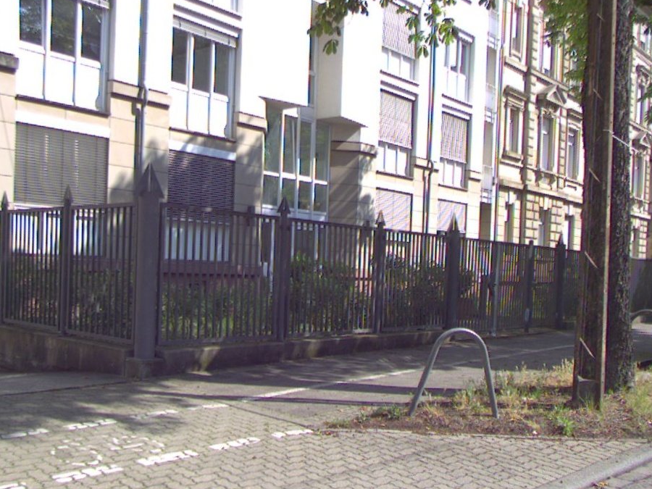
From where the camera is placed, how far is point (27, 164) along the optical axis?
13379 millimetres

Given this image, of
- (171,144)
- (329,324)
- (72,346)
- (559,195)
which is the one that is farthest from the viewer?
(559,195)

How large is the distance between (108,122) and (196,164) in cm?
413

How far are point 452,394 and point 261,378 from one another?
2201 mm

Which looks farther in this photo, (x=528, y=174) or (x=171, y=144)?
(x=528, y=174)

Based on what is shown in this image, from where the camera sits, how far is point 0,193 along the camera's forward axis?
42.2 ft

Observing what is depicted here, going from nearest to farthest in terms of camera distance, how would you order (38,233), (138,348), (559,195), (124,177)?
(138,348)
(38,233)
(124,177)
(559,195)

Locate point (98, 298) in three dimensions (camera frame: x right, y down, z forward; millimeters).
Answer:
(-3070, 699, 9416)

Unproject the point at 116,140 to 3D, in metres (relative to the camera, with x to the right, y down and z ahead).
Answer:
(-4.45, -2.12, 14.96)

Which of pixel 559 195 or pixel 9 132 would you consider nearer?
pixel 9 132

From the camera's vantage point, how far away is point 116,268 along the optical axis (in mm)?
8899

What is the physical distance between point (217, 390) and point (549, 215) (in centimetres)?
2742

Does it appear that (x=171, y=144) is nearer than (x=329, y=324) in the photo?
No

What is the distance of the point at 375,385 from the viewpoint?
864 cm

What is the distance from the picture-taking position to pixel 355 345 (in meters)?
11.6

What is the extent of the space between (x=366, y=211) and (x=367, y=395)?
46.7ft

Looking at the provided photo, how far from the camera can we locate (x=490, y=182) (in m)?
28.5

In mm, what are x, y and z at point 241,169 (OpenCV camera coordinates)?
(-2114, -1800, 17879)

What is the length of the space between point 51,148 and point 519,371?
9488 mm

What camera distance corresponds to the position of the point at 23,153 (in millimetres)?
13300

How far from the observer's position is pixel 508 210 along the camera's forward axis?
30.3 meters

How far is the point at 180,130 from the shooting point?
641 inches

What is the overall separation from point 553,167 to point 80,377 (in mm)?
28046
